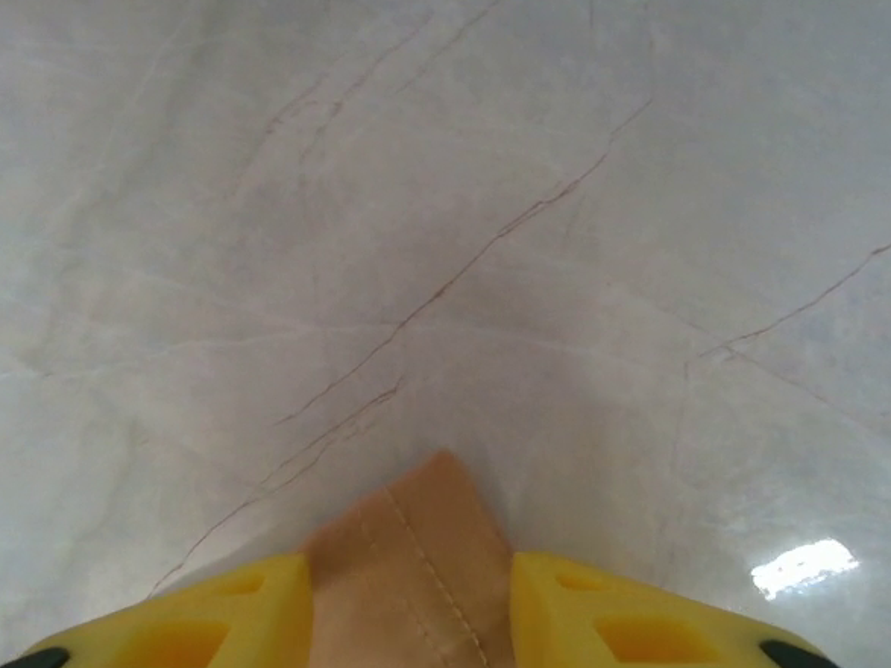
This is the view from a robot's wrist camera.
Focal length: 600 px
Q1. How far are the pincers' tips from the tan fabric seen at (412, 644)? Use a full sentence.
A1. Distance from the claw tips to the tan fabric seen at (412, 644) is estimated at 16 mm.

